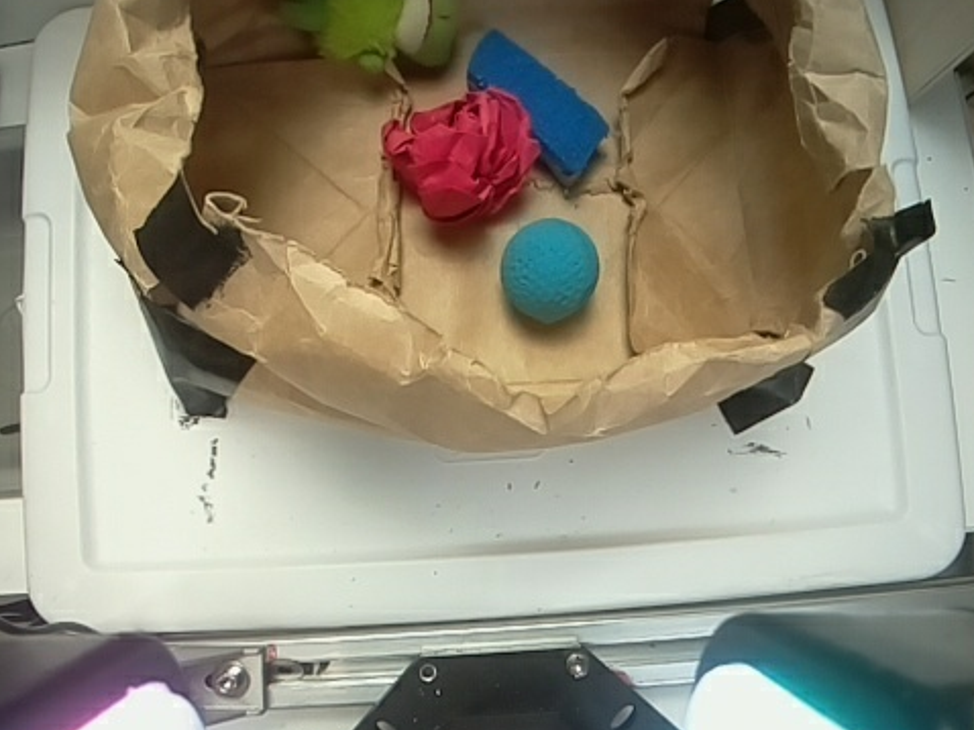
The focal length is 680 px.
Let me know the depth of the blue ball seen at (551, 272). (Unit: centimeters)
26.8
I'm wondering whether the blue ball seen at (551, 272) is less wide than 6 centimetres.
Yes
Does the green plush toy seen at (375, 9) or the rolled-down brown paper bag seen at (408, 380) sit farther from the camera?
green plush toy
